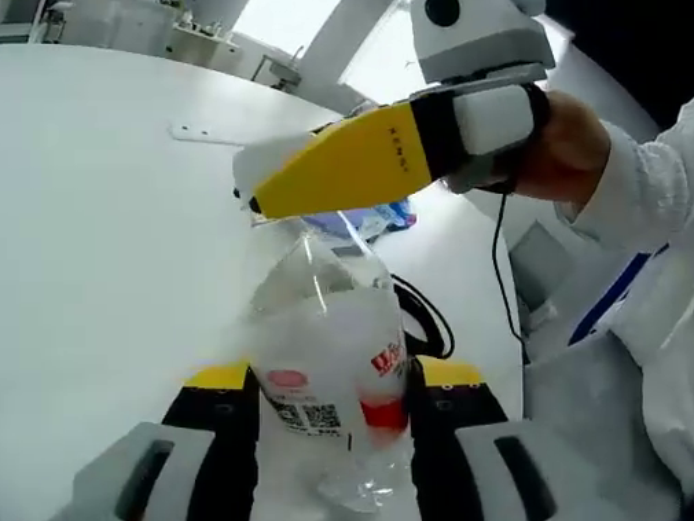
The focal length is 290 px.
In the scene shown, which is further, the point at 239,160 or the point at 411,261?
the point at 411,261

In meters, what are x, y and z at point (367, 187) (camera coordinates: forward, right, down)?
(0.079, 0.006, -0.020)

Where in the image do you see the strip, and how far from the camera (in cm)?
(206, 132), 37.2 cm

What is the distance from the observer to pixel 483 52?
104 mm

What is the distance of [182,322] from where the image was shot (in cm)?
15.9

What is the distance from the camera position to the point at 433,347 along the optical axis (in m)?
0.28

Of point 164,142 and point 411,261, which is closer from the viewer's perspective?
point 164,142

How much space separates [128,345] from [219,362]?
57mm

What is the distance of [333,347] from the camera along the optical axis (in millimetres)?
81

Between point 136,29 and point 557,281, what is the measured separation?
266.6 centimetres

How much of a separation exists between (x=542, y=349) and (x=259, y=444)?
1.87 m

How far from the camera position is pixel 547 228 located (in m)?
1.96

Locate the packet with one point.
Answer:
(362, 222)

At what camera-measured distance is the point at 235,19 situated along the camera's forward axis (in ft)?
9.98

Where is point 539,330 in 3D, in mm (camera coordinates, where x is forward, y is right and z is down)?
(1545, 1249, 481)

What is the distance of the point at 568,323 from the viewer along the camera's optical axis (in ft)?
4.66

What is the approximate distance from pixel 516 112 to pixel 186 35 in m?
4.32

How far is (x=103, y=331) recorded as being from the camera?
0.384 ft

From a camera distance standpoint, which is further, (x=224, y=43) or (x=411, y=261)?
(x=224, y=43)
